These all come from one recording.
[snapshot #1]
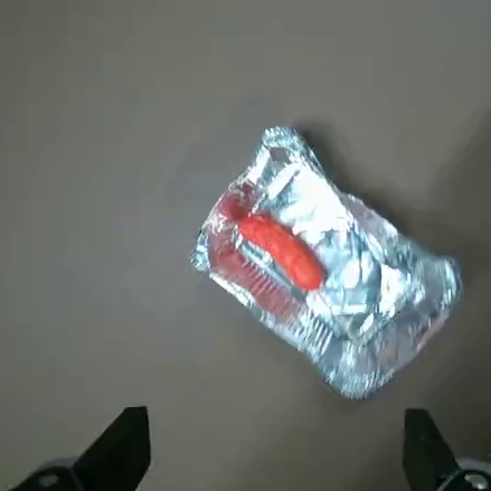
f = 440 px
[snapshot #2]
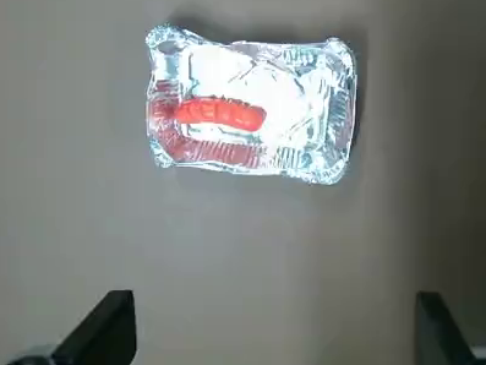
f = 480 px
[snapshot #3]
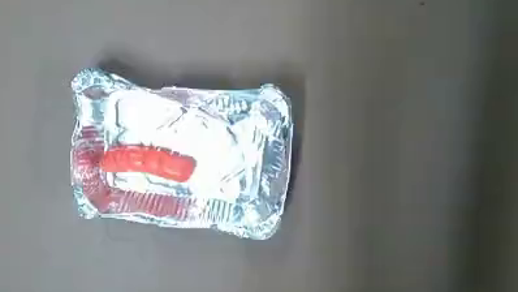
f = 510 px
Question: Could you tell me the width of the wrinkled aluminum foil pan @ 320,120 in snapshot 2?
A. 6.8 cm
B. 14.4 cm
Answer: B

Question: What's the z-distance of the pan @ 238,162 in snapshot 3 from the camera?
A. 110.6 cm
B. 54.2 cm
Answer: B

